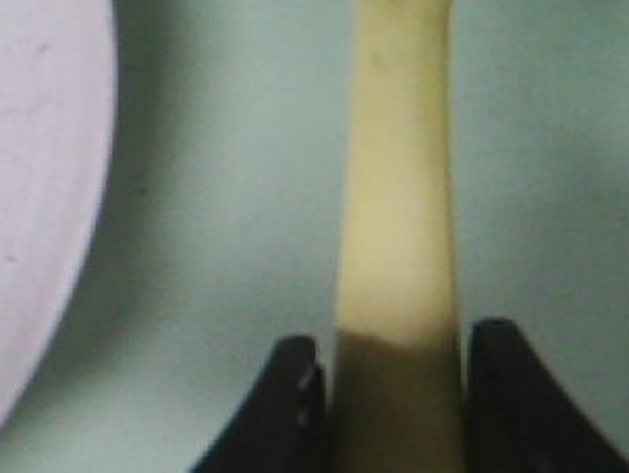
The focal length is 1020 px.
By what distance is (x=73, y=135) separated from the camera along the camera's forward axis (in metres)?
0.185

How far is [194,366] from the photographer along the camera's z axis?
19.8cm

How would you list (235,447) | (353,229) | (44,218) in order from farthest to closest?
(44,218) → (353,229) → (235,447)

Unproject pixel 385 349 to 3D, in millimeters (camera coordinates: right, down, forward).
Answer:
(8, 12, 112)

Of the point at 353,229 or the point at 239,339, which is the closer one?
the point at 353,229

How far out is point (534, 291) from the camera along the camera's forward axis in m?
0.196

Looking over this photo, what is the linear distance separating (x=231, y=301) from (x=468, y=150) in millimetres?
54

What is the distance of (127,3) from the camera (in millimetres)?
202

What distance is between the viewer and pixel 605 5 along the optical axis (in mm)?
197

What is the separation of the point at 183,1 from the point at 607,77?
0.085m

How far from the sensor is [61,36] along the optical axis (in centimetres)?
19.1

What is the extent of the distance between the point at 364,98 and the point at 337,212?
2.94 inches

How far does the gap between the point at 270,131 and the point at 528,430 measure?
0.119m

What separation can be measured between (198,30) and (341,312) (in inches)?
3.93

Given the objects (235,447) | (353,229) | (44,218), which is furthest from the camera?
(44,218)

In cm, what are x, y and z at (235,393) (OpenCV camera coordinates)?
(-1.5, 2.9, 19.8)

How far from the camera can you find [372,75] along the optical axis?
123 mm

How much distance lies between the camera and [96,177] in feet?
0.572

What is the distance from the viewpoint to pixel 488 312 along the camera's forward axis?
0.196 meters

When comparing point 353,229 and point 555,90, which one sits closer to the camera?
point 353,229

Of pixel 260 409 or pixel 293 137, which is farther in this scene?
pixel 293 137

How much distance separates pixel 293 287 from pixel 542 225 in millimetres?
49

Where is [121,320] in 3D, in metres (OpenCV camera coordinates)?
(-0.036, 0.016, 0.199)
